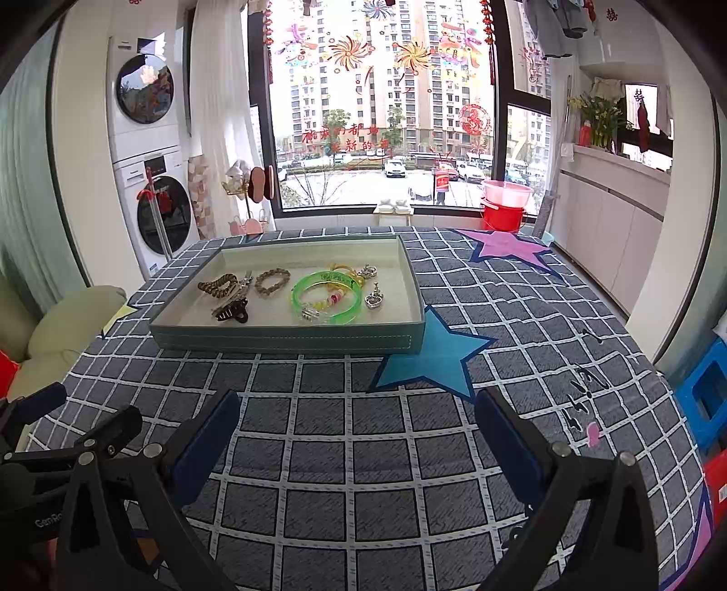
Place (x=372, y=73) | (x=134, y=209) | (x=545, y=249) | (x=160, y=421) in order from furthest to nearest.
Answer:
(x=372, y=73), (x=134, y=209), (x=545, y=249), (x=160, y=421)

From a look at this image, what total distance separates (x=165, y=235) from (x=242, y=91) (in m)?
1.262

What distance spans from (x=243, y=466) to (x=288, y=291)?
22.4 centimetres

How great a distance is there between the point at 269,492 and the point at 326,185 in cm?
216.2

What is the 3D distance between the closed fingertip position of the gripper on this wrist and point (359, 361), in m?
0.118

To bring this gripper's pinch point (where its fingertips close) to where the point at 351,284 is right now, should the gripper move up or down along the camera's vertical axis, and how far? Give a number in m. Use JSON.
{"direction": "up", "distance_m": 0.066}

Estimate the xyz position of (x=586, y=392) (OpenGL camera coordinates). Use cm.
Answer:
(21.4, -7.5, -18.4)

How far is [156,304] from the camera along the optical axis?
0.346 metres

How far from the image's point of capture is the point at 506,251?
432mm

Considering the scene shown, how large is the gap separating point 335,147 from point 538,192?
5.437ft

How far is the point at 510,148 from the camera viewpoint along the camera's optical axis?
162.4 cm

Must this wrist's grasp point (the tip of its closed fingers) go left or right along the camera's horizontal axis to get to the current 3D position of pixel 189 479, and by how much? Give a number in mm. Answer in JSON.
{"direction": "left", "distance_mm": 50}

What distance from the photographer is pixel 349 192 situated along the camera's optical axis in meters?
2.030

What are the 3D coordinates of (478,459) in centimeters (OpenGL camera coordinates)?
(8.5, -10.3, -15.9)

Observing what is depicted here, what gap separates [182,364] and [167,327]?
0.042 meters

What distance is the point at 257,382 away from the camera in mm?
229

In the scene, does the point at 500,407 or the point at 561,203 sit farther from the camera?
the point at 561,203

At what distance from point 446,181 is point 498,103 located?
790 millimetres

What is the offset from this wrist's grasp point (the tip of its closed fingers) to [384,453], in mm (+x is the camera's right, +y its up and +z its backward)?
(18, -60, -43)

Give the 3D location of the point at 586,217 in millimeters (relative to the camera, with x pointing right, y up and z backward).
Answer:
(1525, 617, -1294)

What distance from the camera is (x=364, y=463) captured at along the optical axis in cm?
16.6

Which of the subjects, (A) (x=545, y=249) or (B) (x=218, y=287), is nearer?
(B) (x=218, y=287)

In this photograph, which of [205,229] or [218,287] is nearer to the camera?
[218,287]

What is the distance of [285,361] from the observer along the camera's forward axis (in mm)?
249

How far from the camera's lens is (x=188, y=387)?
221 mm

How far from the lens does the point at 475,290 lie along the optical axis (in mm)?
333

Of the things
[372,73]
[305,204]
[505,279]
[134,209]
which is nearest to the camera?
[505,279]
